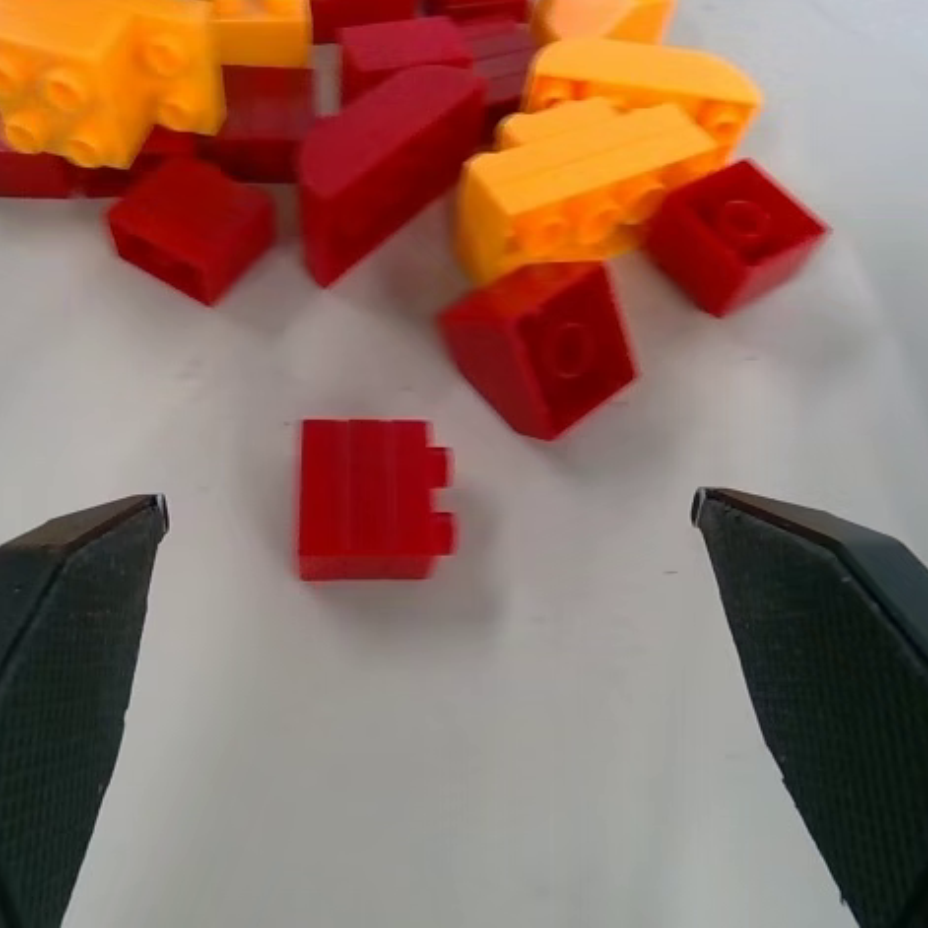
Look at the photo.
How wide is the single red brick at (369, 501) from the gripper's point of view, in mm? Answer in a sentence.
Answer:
Measured across, the single red brick at (369, 501) comes to 27 mm.
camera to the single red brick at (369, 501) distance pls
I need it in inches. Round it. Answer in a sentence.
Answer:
The single red brick at (369, 501) lies at roughly 6 in from the camera.
